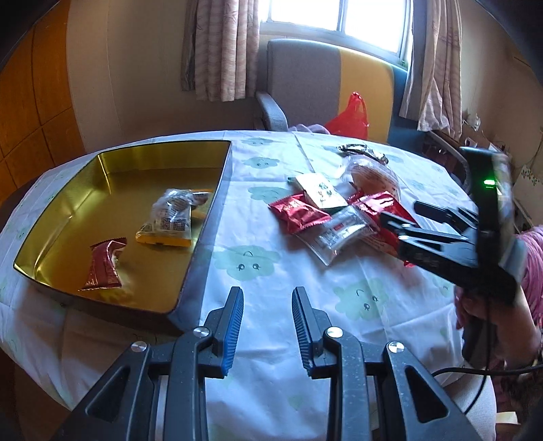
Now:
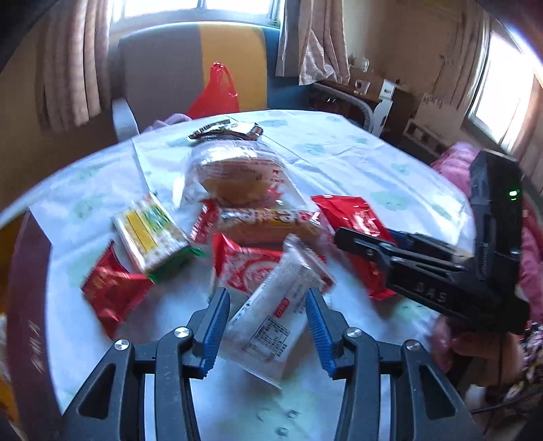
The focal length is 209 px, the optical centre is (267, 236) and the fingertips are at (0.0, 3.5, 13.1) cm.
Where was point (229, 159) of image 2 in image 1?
[373, 169]
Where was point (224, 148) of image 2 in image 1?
[371, 163]
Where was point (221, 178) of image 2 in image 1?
[366, 178]
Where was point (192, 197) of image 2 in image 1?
[345, 183]
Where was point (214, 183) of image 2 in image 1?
[362, 178]
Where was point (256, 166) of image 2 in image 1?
[385, 180]
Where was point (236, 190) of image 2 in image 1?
[372, 188]
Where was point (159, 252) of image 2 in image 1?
[330, 203]
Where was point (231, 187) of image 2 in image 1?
[370, 185]
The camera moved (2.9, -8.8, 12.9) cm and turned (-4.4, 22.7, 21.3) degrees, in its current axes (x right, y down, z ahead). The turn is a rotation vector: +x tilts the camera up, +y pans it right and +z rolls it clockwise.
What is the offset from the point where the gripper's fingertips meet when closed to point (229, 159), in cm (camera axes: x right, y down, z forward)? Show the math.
In image 1: (373, 169)
Lens distortion: too large to triangulate
Depth ≈ 16.7 cm
Right of the camera ≈ -3.2 cm
Down from the camera ≈ -6.6 cm
From the fingertips = (right, down, depth) - fingertips = (-3.2, -6.6, 16.7) - (0.0, 3.5, 13.1) = (-3.2, -10.1, 3.6) cm
Is that point where the fingertips would close? no
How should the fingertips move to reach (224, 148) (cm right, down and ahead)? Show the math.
In image 1: (371, 163)
Lens distortion: too large to triangulate
Depth ≈ 18.3 cm
Right of the camera ≈ -4.1 cm
Down from the camera ≈ -8.4 cm
From the fingertips = (right, down, depth) - fingertips = (-4.1, -8.4, 18.3) - (0.0, 3.5, 13.1) = (-4.1, -11.9, 5.2) cm
Is that point where the fingertips would close? no
